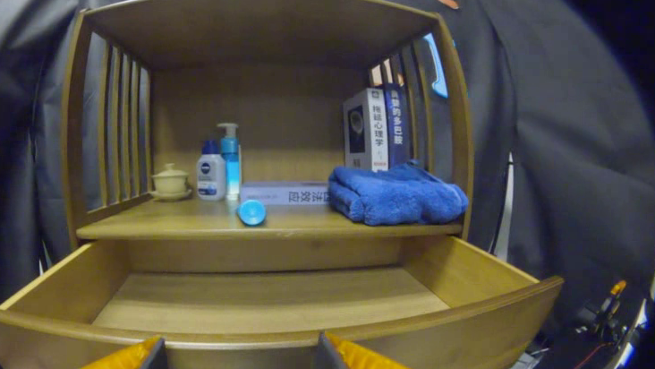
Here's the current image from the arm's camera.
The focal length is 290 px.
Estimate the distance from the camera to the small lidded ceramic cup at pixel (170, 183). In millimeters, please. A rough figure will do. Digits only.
537
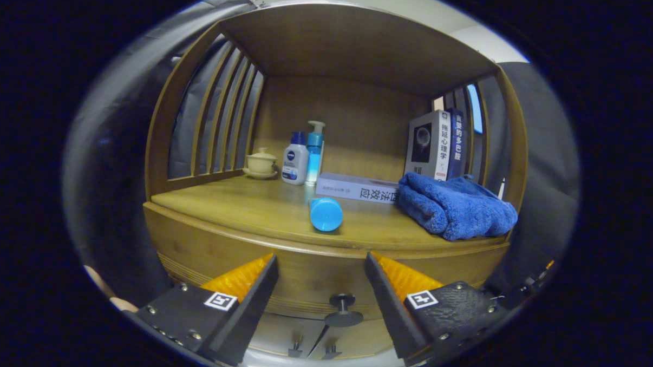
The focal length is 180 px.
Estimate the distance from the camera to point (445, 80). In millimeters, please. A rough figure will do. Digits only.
297
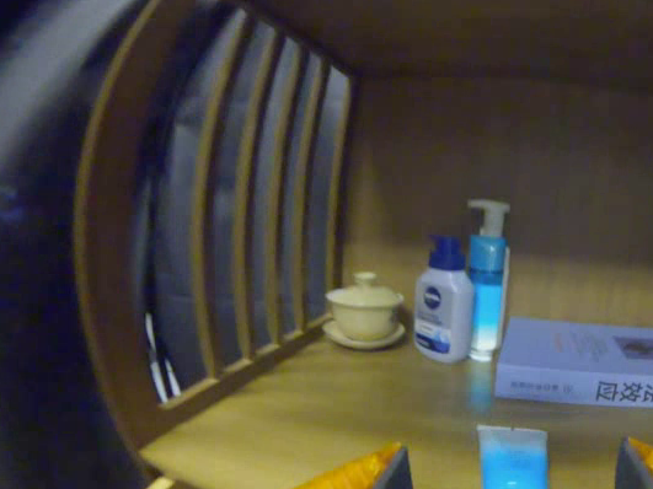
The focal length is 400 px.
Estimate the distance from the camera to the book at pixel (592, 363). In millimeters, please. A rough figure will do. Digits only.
268
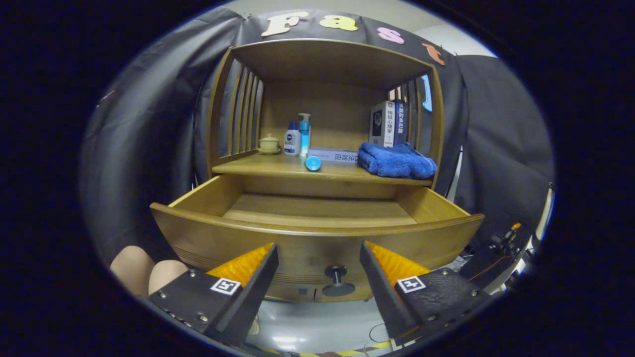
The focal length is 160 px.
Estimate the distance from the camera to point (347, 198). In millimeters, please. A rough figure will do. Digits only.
488
